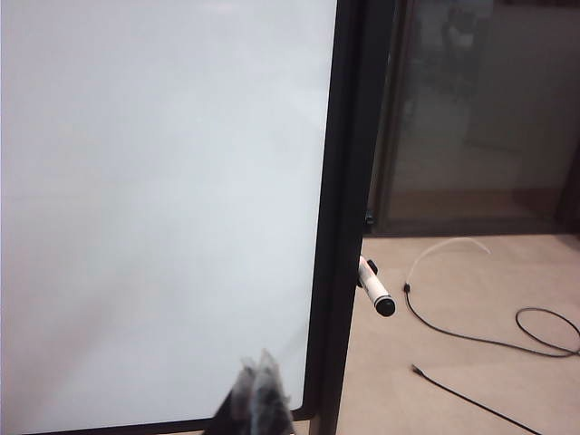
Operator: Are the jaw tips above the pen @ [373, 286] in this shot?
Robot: No.
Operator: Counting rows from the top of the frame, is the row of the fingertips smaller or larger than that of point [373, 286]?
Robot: The row number is larger for the fingertips.
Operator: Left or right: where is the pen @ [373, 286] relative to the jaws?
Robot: I'm going with right.
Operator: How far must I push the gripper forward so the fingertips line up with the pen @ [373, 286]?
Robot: Something like 196 millimeters.
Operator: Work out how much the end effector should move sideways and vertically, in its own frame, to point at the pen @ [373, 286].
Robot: Go 69 millimeters to the right and 143 millimeters down.
